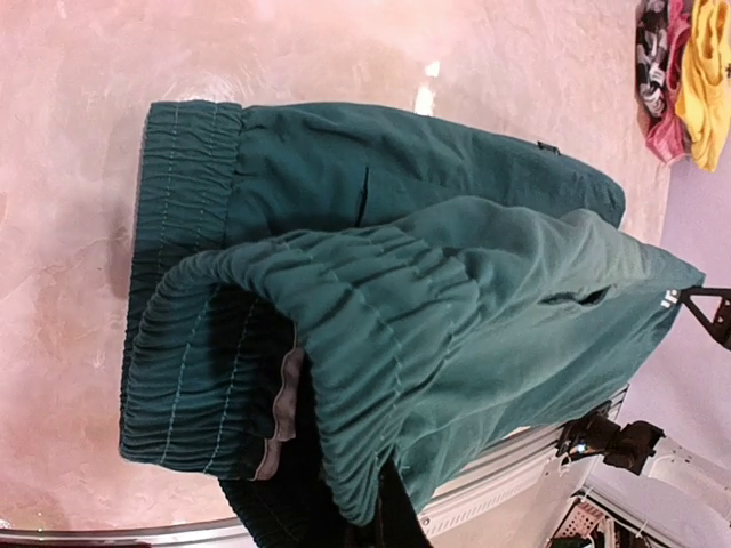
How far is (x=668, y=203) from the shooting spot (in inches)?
24.42

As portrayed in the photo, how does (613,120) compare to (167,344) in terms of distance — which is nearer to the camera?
(167,344)

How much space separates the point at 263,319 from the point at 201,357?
0.087 ft

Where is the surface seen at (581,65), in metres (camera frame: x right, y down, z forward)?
(0.251, -0.234, 0.360)

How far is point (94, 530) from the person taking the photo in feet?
0.66

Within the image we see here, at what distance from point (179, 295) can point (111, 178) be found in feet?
0.37

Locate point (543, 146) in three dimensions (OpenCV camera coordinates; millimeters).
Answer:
(172, -117, 336)

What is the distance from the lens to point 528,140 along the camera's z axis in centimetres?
33.2

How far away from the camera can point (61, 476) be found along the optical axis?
18.5 centimetres

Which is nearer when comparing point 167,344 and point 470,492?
point 167,344

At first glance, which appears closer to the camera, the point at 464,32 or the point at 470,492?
the point at 464,32

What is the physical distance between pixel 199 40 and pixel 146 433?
19.6 centimetres

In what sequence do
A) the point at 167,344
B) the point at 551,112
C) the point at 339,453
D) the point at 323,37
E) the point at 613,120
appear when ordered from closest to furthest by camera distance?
the point at 339,453, the point at 167,344, the point at 323,37, the point at 551,112, the point at 613,120

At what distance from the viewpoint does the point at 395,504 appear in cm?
6.8

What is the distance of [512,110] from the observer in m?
0.31

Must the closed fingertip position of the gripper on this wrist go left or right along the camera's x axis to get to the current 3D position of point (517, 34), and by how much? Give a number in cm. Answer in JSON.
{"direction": "right", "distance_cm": 14.2}

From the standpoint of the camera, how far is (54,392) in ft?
0.58

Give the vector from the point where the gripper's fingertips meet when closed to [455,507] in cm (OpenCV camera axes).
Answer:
(11.6, 25.2, 33.3)

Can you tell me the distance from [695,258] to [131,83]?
2.968 ft

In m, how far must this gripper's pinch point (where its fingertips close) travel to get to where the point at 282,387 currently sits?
0.05

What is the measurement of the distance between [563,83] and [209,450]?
0.44 m

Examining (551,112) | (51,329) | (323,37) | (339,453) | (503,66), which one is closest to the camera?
(339,453)

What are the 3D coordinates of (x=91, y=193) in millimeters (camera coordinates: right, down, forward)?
(-144, -40, 170)

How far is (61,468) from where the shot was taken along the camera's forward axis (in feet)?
0.60

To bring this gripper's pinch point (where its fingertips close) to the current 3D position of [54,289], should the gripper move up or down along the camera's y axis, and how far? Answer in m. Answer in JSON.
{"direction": "up", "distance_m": 0.041}

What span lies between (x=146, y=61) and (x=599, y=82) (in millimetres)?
478

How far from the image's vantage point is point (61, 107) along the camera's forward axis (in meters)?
0.15
